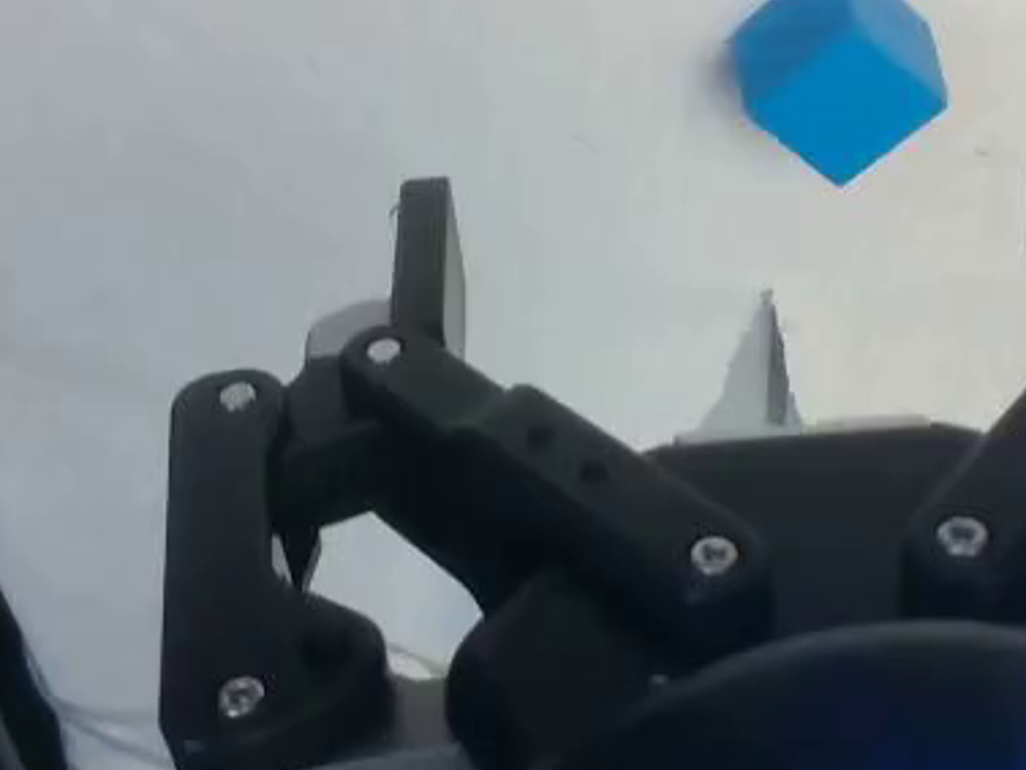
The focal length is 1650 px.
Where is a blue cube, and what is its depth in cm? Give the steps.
Position in the image: (839, 61)
Edges: (765, 131), (909, 7)
Span in the image = √((909 − 765)² + (131 − 7)²) = 190 px
Actual span ≈ 6.8 cm
Depth = focal length × actual span ÷ span in the image = 1650 × 6.8 ÷ 190 = 59.1 cm
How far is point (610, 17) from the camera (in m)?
0.587
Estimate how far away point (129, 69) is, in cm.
60.2
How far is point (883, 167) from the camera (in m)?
0.637
